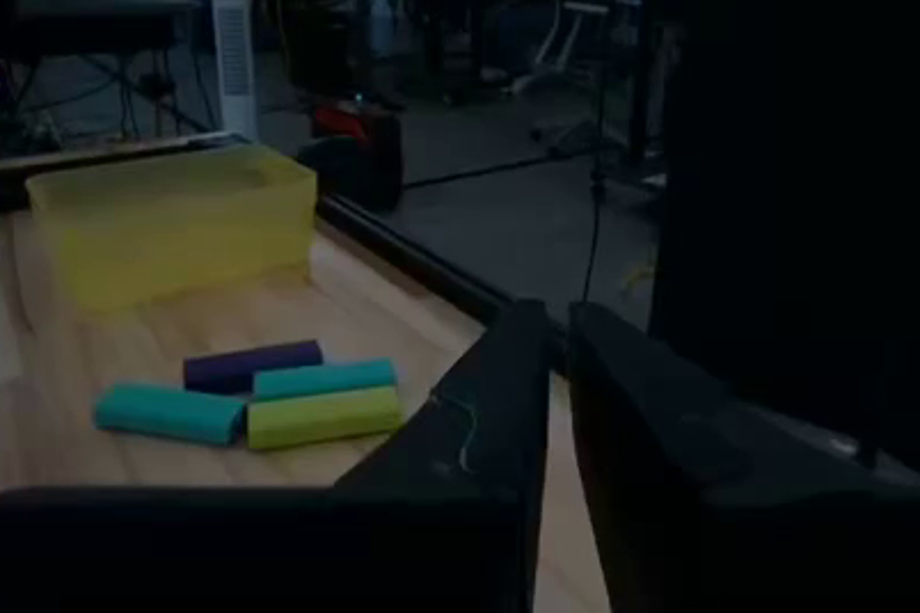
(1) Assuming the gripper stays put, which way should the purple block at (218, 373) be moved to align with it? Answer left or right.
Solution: right
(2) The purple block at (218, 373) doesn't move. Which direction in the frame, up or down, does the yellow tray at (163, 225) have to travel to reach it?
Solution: down
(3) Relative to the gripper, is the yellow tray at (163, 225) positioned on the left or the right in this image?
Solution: left
